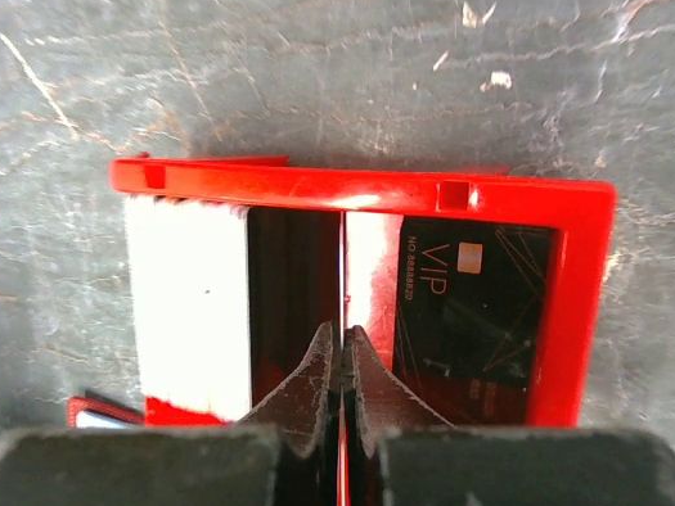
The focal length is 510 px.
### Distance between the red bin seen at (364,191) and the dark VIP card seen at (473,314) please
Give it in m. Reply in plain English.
Close to 0.074 meters.

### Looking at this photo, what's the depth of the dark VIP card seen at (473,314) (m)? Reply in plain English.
The dark VIP card seen at (473,314) sits about 0.180 meters away.

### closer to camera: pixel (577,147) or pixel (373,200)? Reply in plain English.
Pixel (373,200) is closest.

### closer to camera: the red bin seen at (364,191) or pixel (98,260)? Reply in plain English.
It's the red bin seen at (364,191).

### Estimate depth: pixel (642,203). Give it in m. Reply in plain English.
0.174 meters.

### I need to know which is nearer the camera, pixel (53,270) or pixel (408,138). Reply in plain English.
I'd say pixel (408,138).

